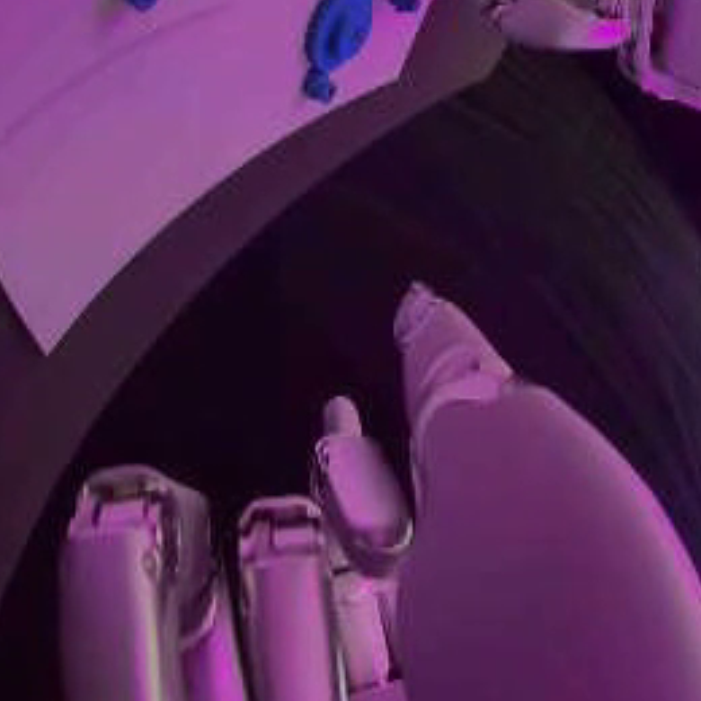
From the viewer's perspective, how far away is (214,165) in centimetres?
25.1

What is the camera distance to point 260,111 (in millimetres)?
257

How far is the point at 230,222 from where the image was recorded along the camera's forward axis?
0.330m

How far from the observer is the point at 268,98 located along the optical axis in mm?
254

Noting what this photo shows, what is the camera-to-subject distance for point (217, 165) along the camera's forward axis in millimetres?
255
